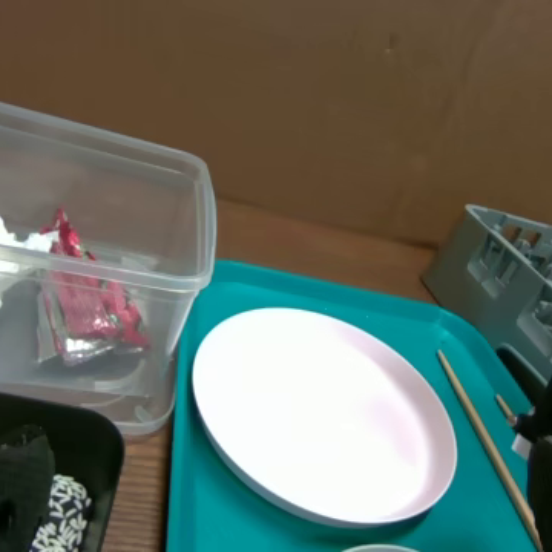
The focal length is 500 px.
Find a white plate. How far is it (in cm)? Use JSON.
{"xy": [324, 413], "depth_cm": 34.9}
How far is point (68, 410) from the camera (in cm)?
23.5
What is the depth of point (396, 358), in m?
0.402
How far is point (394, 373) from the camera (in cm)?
39.7
